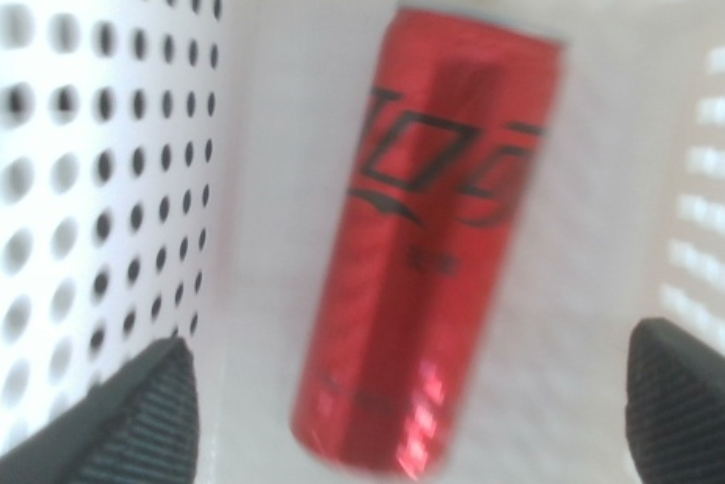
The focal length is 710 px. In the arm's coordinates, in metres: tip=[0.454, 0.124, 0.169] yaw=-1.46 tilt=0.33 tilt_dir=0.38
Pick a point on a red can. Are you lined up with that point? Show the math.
Red can: pixel (425, 273)
Where the gripper would land: (444, 277)
Offset right in the image ≈ -0.005 m
Offset up in the image ≈ 0.002 m
Image right, in the arm's axes = (cos(yaw), sin(yaw)) = (cos(-1.46), sin(-1.46)) = (0.111, -0.994)
Image up, in the arm's axes = (-sin(yaw), cos(yaw)) = (0.994, 0.111)
Move = offset right · image right + offset up · image up = -0.005 · (0.111, -0.994) + 0.002 · (0.994, 0.111) = (0.001, 0.005) m
Goal = tip + move = (0.454, 0.124) + (0.001, 0.005) = (0.455, 0.129) m
Distance to move = √(0.001² + 0.005²) = 0.005 m
Lined up (within 0.02 m)? 0.005 < 0.02, so yes
